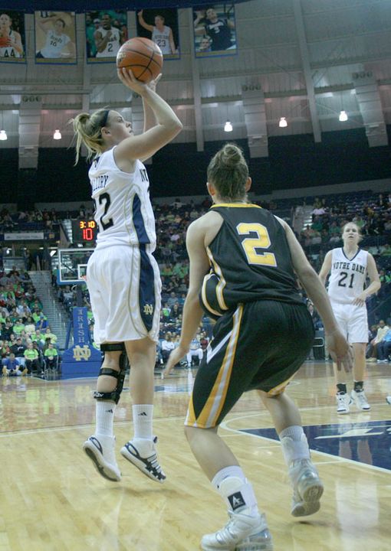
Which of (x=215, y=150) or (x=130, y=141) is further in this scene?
(x=215, y=150)

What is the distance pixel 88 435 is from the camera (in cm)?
601

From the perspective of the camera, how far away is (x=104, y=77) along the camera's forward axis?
2742 cm

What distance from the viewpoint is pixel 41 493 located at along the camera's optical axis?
3.56m

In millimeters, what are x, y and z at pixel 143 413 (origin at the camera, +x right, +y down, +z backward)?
(-303, 811, -3932)

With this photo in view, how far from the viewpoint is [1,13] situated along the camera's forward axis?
21.2 m

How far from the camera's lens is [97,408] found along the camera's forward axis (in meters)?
4.03

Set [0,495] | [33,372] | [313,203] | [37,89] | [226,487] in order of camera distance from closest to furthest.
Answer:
[226,487] < [0,495] < [33,372] < [37,89] < [313,203]

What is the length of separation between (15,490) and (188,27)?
25592mm

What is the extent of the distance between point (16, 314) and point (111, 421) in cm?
1961

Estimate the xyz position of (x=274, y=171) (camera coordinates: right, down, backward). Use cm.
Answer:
(379, -496, -3206)

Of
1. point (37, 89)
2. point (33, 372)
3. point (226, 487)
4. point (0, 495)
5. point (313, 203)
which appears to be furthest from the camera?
point (313, 203)

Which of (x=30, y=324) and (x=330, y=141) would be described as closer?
(x=30, y=324)

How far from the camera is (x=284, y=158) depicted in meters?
31.7

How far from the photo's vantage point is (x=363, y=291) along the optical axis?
24.2ft

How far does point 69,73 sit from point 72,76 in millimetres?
168

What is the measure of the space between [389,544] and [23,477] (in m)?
2.36

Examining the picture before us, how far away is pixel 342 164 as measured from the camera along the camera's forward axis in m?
31.7

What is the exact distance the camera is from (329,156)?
104ft

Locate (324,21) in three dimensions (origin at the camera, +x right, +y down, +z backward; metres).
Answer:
(5.09, -10.02, -26.44)

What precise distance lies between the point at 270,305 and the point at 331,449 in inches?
88.9

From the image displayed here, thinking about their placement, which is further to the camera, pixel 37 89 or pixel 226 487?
pixel 37 89

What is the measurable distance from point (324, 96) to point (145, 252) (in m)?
27.8
